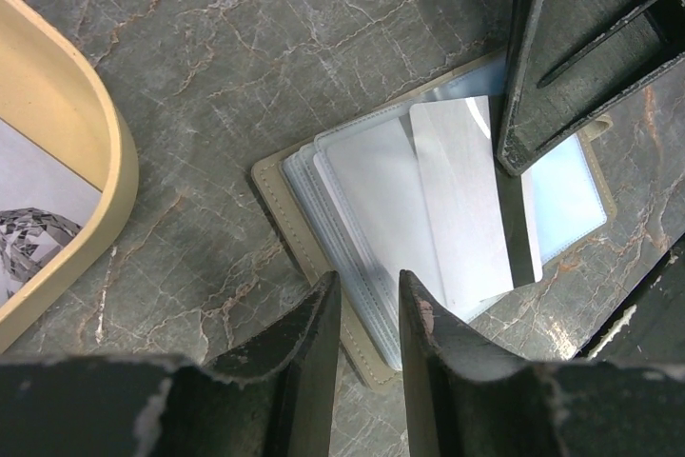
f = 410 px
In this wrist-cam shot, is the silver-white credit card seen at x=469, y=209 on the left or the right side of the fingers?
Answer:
Right
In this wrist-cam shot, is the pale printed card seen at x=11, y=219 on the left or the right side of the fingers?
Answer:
Left
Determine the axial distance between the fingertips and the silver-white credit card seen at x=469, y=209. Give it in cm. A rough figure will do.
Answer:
Roughly 3 cm
